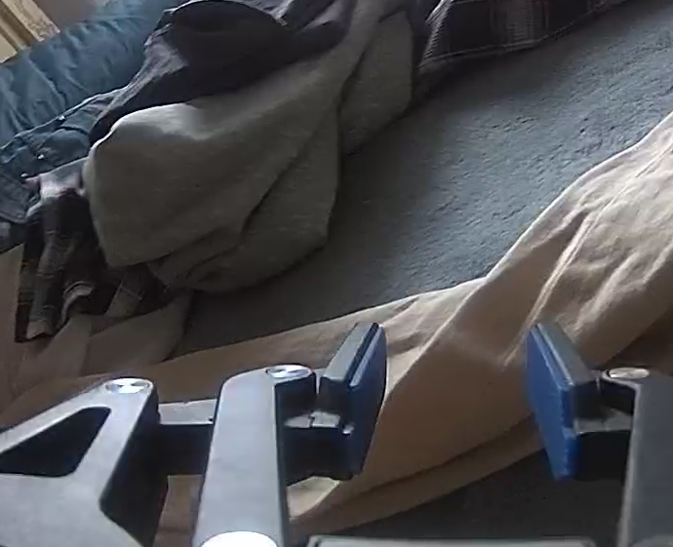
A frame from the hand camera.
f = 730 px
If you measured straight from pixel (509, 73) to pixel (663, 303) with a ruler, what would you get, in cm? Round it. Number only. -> 24
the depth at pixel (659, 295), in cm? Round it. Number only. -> 17
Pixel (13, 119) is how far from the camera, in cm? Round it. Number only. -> 109
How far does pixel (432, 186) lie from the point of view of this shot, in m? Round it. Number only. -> 0.35
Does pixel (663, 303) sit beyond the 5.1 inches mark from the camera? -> yep
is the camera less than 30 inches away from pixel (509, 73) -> yep
